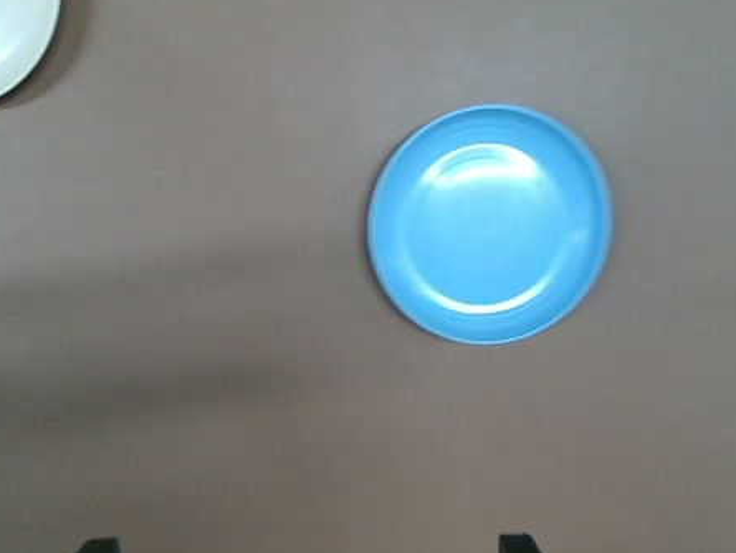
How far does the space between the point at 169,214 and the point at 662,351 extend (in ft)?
1.49

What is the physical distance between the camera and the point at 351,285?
563 mm

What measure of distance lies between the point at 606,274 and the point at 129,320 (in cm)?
42.3

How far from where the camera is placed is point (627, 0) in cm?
53.0

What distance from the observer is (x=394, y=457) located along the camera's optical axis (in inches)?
23.18

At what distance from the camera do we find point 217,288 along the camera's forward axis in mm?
561

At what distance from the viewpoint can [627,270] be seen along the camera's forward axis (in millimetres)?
565

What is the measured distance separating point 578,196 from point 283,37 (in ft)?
0.91

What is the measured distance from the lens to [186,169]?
1.789 ft

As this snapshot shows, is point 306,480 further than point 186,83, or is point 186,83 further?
point 306,480

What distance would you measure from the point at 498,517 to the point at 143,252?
40.9 cm

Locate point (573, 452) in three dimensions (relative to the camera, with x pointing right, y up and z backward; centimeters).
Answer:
(19.1, -16.4, -59.0)

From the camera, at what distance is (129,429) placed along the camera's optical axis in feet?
1.91

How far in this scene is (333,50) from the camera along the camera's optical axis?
0.53m

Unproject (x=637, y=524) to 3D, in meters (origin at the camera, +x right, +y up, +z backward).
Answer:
(0.258, -0.237, -0.602)

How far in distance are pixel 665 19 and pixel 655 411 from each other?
1.106ft

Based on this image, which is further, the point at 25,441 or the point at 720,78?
the point at 25,441

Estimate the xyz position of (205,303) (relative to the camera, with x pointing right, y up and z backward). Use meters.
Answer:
(-0.144, -0.025, -0.563)

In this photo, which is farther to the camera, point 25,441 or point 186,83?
point 25,441

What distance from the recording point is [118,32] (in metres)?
0.53

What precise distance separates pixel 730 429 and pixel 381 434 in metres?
0.32
